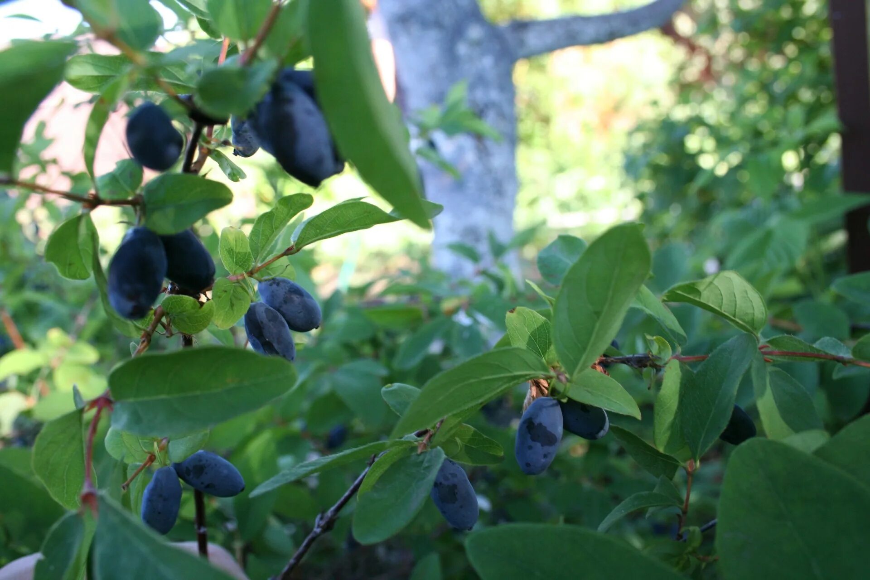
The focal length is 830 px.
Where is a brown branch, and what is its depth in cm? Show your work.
Pixel: (687, 495)
Opposite edges: (679, 538), (693, 459)
Size in pixels = √((693 - 679)² + (538 - 459)²) = 80 px
Real size ≈ 2.0 cm
Distance from the camera = focal length × real size / size in pixels = 830 × 2.0 / 80 = 20.8 cm
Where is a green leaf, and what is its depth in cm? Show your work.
Pixel: (194, 388)
Opposite edges: (116, 402), (295, 372)
Size in pixels = √((295 - 116)² + (402 - 372)²) = 181 px
Real size ≈ 3.7 cm
Distance from the camera = focal length × real size / size in pixels = 830 × 3.7 / 181 = 17.0 cm
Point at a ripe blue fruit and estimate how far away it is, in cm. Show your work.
Pixel: (296, 133)
Opposite edges: (270, 89), (323, 179)
Size in pixels = √((323 - 270)² + (179 - 89)²) = 104 px
Real size ≈ 2.0 cm
Distance from the camera = focal length × real size / size in pixels = 830 × 2.0 / 104 = 16.0 cm
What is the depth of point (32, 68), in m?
0.143
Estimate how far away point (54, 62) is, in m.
0.144
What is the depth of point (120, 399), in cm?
17.6
